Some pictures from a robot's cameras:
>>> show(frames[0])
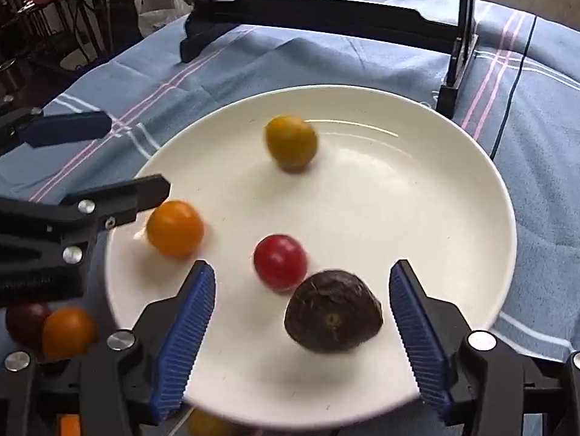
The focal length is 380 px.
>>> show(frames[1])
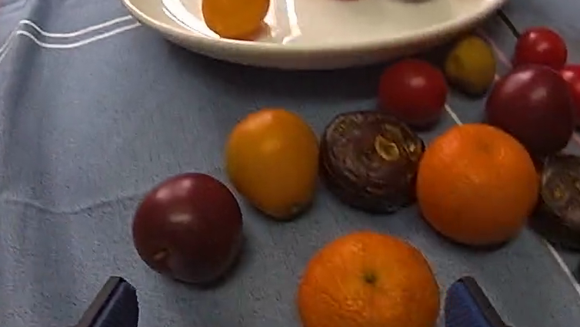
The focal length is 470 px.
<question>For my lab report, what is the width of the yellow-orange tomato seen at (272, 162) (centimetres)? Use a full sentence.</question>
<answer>Measured across, the yellow-orange tomato seen at (272, 162) comes to 3.4 cm.</answer>
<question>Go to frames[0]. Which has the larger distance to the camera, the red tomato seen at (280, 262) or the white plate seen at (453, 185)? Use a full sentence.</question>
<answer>In terms of distance to the camera, between the red tomato seen at (280, 262) and the white plate seen at (453, 185) the larger belongs to the white plate.</answer>
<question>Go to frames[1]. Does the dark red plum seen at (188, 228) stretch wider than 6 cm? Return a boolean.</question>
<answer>false</answer>
